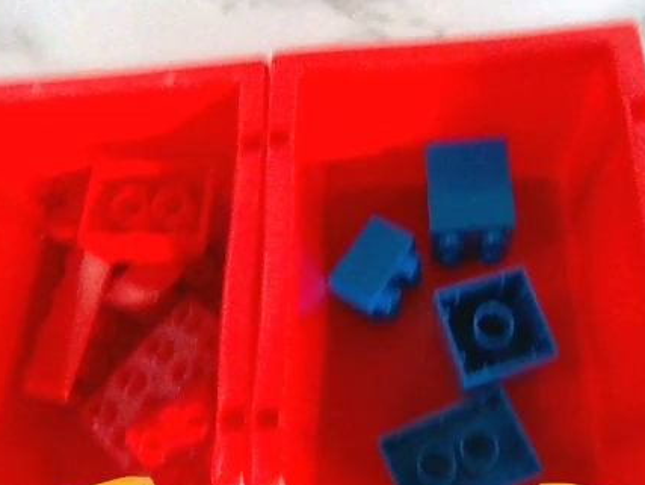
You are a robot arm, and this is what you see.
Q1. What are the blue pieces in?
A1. The right red bin

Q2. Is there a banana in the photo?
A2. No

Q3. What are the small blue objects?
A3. Toy building blocks

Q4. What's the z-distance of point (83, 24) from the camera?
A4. 34.5 cm

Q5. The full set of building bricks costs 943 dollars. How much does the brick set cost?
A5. 943 dollars

